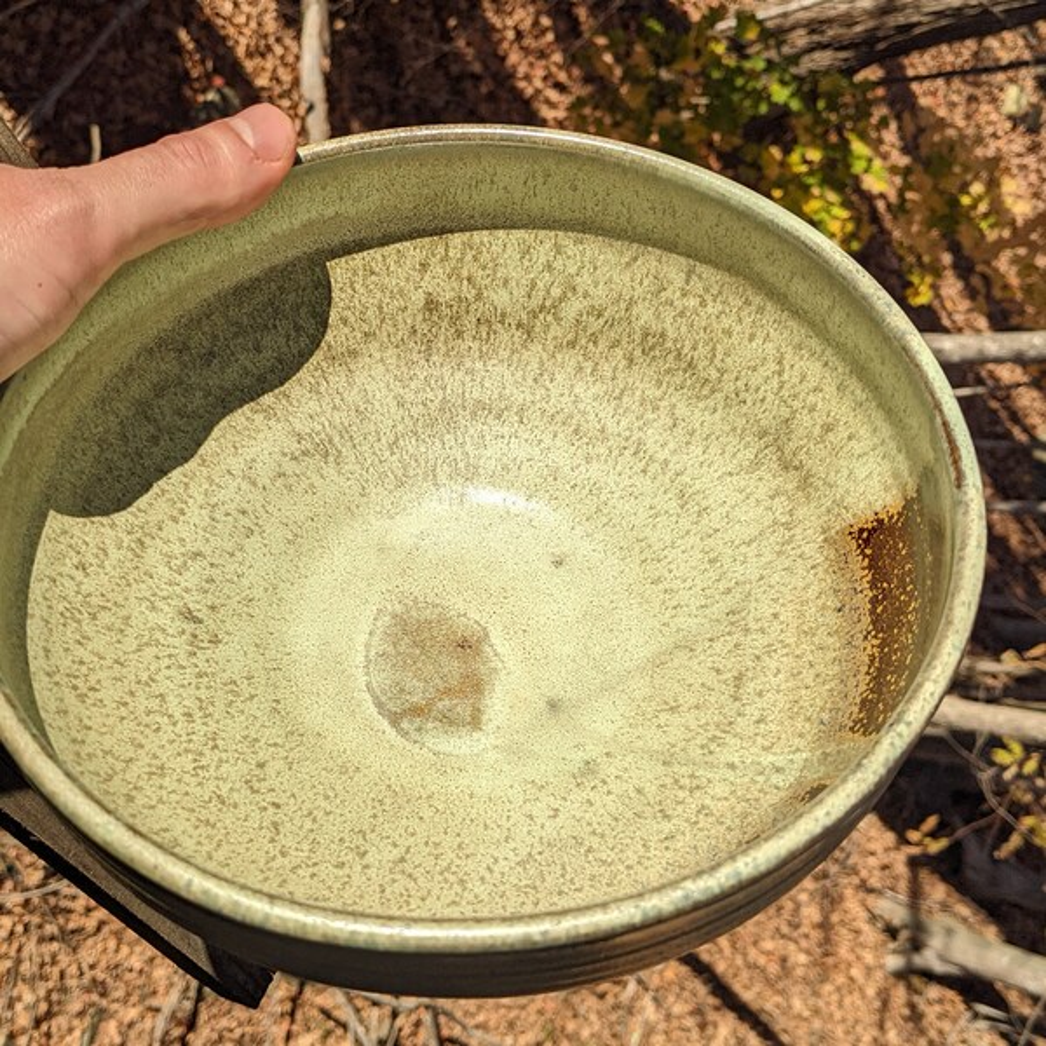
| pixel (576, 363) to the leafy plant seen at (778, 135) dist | 0.83 meters |
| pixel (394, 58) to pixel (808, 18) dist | 0.36 meters |
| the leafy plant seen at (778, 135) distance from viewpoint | 1.56 meters |
